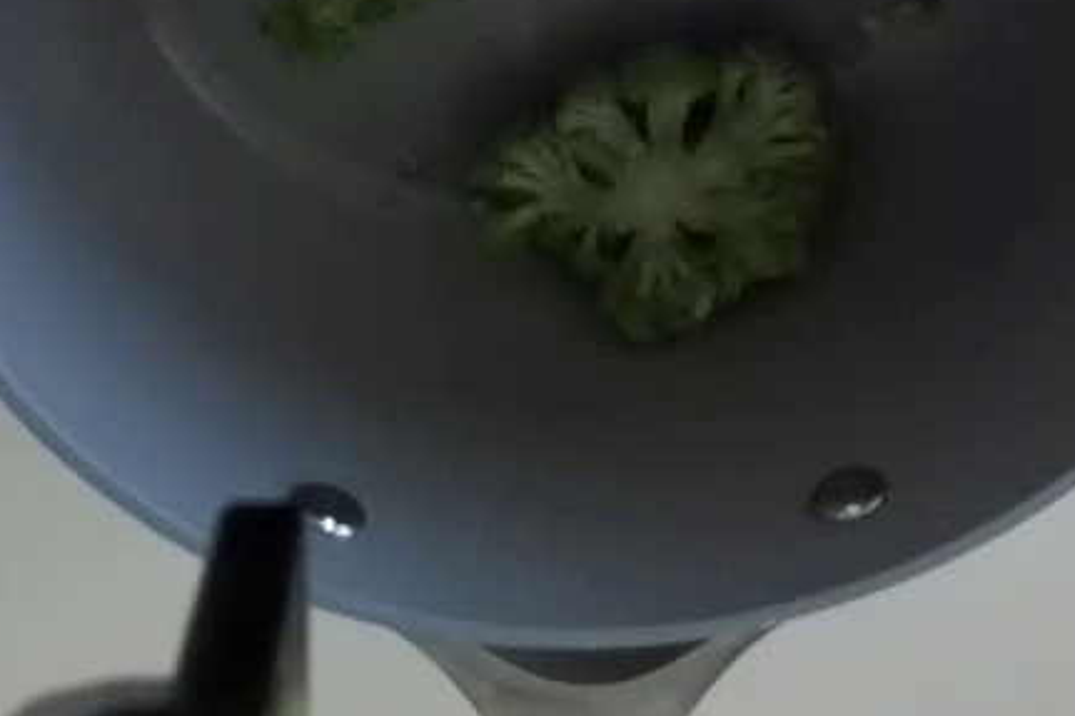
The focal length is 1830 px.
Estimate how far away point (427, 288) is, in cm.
34.5
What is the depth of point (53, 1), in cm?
30.6
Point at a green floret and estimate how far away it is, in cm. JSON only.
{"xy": [667, 193], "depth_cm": 32.9}
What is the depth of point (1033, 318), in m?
0.306
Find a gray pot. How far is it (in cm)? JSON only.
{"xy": [587, 437], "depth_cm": 32.1}
